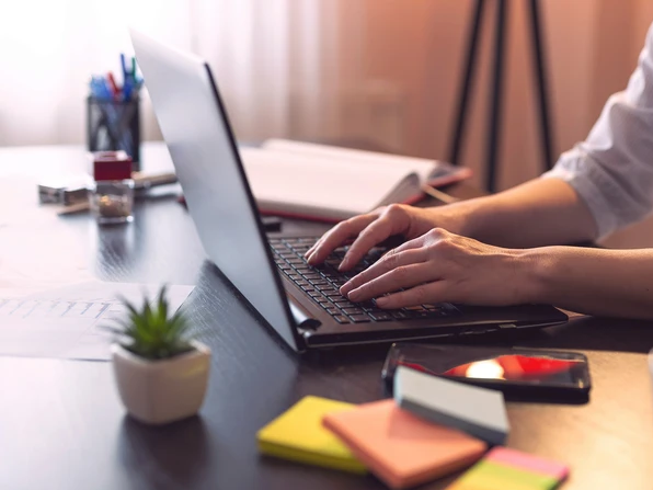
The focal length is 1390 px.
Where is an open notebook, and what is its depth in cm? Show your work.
Pixel: (336, 179)
Edges: (247, 177), (470, 174)
Span in pixels = √((470 − 247)² + (177 − 174)²) = 223 px
True span ≈ 24.5 cm
Depth = focal length × true span / span in pixels = 1390 × 24.5 / 223 = 152.7 cm
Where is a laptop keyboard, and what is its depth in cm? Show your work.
Pixel: (333, 281)
Edges: (272, 252), (456, 314)
Span in pixels = √((456 − 272)² + (314 − 252)²) = 194 px
True span ≈ 15.5 cm
Depth = focal length × true span / span in pixels = 1390 × 15.5 / 194 = 111.1 cm
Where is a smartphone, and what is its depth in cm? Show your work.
Pixel: (500, 371)
Edges: (388, 357), (590, 379)
Span in pixels = √((590 − 388)² + (379 − 357)²) = 203 px
True span ≈ 13.9 cm
Depth = focal length × true span / span in pixels = 1390 × 13.9 / 203 = 95.2 cm
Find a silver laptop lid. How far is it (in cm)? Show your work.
Pixel: (214, 179)
Edges: (139, 32), (297, 350)
Span in pixels = √((297 − 139)² + (350 − 32)²) = 355 px
True span ≈ 26.4 cm
Depth = focal length × true span / span in pixels = 1390 × 26.4 / 355 = 103.4 cm
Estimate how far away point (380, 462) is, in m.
0.816
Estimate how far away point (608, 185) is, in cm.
147.5
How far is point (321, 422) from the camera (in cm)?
85.9
